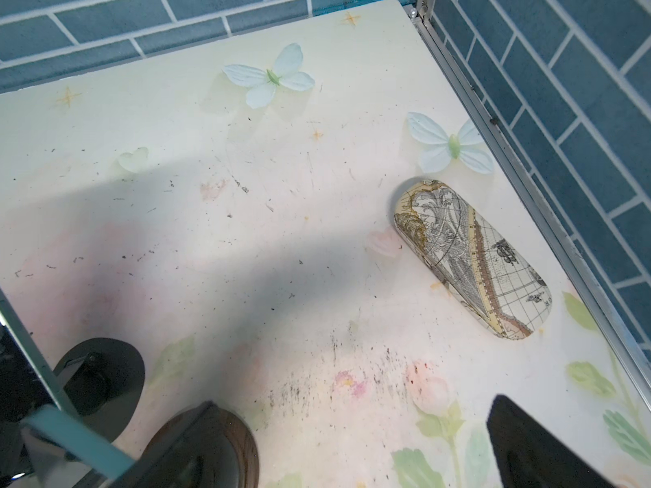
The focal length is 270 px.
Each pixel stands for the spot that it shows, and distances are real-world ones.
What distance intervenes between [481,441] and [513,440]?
0.634ft

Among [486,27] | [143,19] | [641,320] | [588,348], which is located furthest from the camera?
[143,19]

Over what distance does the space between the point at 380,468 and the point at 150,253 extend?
0.282 meters

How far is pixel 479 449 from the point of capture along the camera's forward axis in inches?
8.14

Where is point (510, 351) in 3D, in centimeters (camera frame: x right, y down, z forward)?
(16.8, 9.1, 23.1)

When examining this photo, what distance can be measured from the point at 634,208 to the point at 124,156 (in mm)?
534

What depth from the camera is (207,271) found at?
28.2 cm

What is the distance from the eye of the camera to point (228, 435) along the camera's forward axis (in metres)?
0.218

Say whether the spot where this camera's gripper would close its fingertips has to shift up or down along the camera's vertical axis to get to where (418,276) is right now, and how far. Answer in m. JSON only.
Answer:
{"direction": "up", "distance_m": 0.024}

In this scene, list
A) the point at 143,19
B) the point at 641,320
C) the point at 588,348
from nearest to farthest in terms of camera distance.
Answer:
the point at 588,348 < the point at 641,320 < the point at 143,19

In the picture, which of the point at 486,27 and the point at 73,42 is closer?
the point at 486,27

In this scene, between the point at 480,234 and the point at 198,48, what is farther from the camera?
the point at 198,48

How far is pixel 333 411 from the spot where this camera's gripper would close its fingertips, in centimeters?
15.7

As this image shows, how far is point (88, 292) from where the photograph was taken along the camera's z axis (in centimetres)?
28.5

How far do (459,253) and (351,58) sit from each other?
0.291 metres

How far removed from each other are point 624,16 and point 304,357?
377mm

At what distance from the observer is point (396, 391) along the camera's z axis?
22.8 cm

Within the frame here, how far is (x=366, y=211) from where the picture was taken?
0.958 feet

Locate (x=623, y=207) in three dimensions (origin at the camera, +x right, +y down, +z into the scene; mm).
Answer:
(290, -34, 242)

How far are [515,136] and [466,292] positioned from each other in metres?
0.251

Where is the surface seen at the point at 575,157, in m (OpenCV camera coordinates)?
(0.271, -0.088, 0.276)

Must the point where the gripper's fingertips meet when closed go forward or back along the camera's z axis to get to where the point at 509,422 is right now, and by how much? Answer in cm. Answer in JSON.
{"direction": "back", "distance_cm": 2.4}

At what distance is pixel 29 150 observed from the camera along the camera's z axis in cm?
35.5

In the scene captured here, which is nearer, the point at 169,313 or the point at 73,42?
the point at 169,313

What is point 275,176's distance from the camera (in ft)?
1.041

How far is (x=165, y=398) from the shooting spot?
9.58 inches

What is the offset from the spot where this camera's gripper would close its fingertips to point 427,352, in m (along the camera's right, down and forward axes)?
(0.085, 0.037, 0.145)
